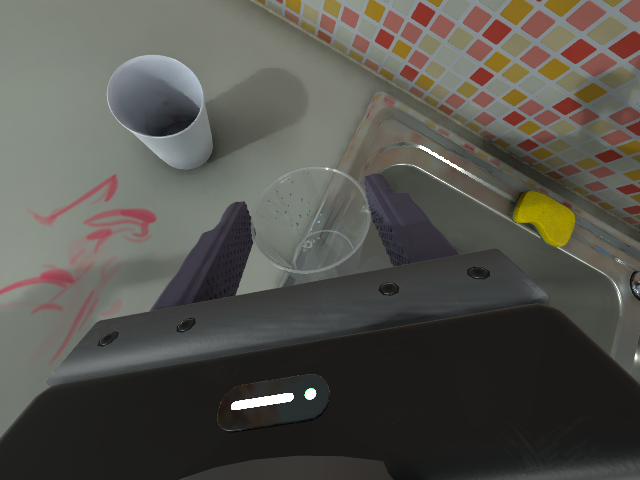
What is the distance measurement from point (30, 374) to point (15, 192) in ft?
0.629

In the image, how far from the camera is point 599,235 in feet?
1.496

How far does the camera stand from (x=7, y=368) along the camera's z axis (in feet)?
0.965

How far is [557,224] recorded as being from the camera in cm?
42.9

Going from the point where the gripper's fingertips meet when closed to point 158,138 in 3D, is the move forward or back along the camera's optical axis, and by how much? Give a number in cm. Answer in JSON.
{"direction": "forward", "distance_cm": 7.4}

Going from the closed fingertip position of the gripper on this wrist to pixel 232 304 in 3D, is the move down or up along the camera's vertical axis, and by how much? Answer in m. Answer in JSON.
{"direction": "down", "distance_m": 0.038}

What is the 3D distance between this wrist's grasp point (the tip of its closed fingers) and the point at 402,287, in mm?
123

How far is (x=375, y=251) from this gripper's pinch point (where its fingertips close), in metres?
0.419

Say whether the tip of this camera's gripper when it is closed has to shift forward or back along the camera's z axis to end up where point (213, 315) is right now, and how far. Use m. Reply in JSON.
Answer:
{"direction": "back", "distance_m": 0.111}

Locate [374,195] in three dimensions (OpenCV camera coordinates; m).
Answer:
(0.028, -0.023, 0.149)

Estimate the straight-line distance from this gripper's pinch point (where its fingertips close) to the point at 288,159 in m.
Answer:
0.214

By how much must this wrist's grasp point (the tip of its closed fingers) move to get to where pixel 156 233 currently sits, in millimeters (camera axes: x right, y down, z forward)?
(-181, 14, 152)

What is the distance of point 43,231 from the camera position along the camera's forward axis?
31.6 cm

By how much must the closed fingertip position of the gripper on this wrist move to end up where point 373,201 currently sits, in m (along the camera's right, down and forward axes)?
(0.036, 0.001, -0.031)

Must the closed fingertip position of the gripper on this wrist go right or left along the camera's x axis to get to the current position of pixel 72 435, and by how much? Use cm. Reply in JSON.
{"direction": "left", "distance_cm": 3.6}

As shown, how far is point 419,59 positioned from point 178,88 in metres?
0.290

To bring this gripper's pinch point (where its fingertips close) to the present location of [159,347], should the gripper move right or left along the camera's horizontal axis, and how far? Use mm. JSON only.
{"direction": "left", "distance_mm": 29}

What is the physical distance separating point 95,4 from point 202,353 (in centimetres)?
49.6

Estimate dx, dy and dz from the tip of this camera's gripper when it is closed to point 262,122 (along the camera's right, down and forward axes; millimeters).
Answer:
(-67, -131, 194)

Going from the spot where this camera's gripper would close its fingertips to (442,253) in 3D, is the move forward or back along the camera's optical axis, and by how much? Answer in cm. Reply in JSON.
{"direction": "back", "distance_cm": 9.1}
